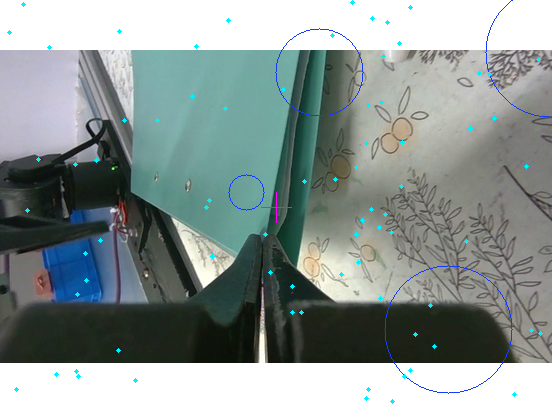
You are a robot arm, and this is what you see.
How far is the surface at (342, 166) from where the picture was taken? 17.1 centimetres.
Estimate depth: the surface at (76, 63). 61.8 centimetres.
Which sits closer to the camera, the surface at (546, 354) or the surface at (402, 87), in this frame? The surface at (546, 354).
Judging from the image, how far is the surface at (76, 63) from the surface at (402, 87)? 66.9 centimetres.
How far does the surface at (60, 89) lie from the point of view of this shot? 63.7 centimetres.
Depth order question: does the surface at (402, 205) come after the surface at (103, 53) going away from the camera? No.
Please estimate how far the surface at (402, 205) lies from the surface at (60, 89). 70.7 centimetres.
